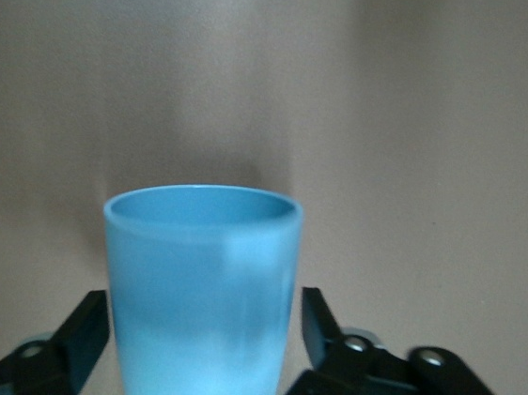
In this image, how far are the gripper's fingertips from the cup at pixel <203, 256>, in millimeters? 57
